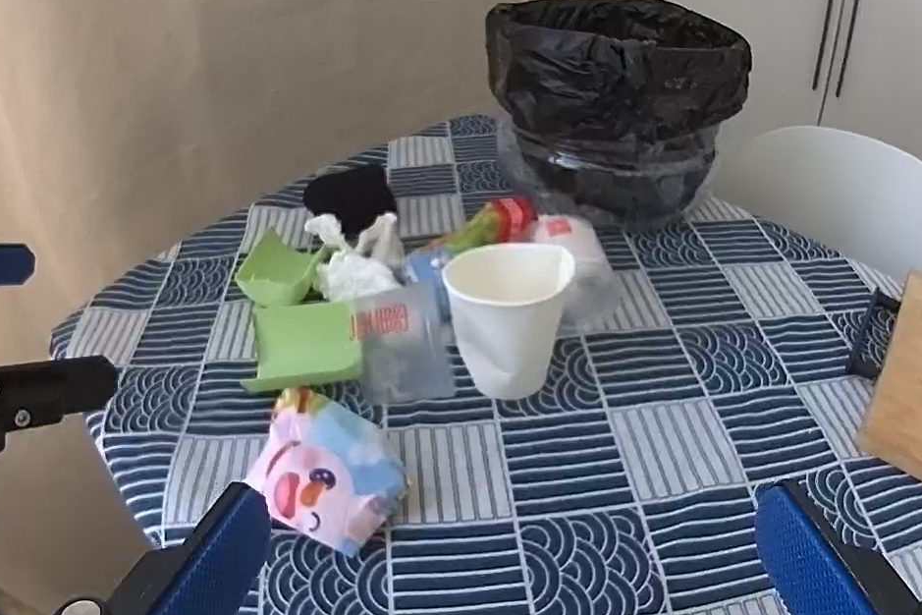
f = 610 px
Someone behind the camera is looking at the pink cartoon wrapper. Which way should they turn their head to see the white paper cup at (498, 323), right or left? Right
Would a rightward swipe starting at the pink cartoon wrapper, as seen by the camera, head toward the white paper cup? Yes
